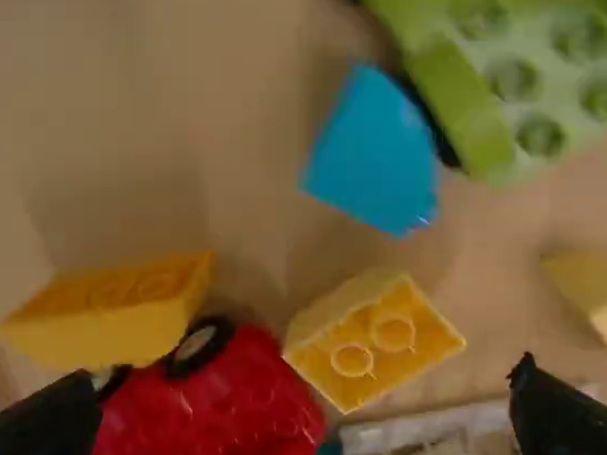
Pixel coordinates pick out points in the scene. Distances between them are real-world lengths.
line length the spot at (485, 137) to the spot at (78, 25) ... 4.5 inches
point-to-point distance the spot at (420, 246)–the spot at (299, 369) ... 2.2 inches
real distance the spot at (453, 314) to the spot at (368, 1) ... 4.1 inches
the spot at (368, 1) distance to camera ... 3.8 inches
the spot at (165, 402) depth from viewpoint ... 5.6 inches
